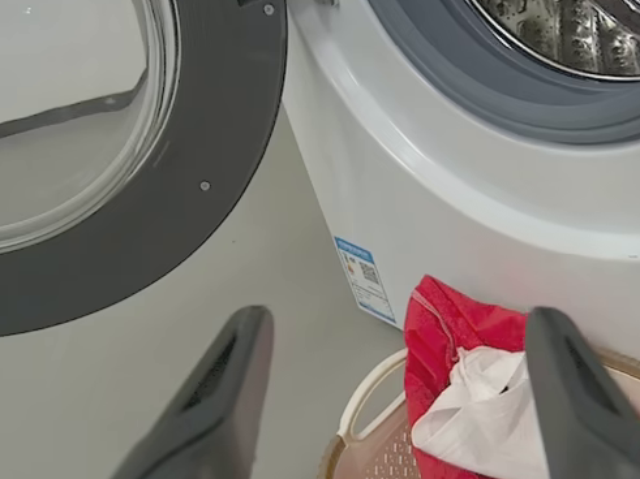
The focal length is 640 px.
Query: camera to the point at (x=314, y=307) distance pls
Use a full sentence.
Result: The point at (x=314, y=307) lies at roughly 91.0 cm from the camera.
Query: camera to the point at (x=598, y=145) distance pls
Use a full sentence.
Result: The point at (x=598, y=145) lies at roughly 42.8 cm from the camera.
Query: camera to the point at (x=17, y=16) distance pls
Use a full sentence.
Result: The point at (x=17, y=16) lies at roughly 47.2 cm from the camera.
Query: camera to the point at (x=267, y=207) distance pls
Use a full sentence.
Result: The point at (x=267, y=207) lies at roughly 120.3 cm from the camera.
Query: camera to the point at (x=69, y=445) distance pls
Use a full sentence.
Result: The point at (x=69, y=445) lies at roughly 81.6 cm from the camera.
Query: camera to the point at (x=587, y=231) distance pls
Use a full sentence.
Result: The point at (x=587, y=231) lies at roughly 46.3 cm from the camera.
